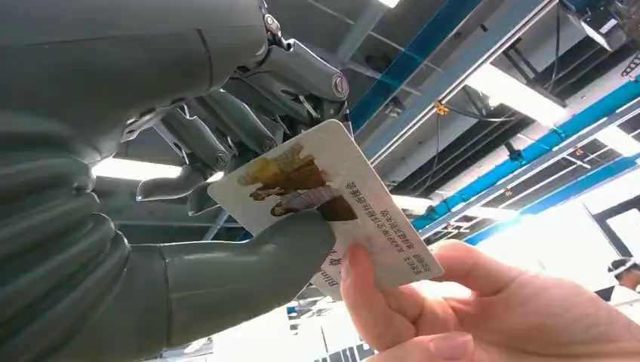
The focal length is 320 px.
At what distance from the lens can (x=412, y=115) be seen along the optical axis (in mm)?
2462

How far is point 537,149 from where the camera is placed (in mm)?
3604

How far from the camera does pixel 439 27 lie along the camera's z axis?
80.21 inches

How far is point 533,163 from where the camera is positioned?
3651 mm

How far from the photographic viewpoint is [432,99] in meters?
2.358

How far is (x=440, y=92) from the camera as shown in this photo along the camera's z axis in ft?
7.607

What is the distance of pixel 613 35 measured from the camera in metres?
1.505

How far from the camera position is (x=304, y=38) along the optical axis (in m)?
2.223
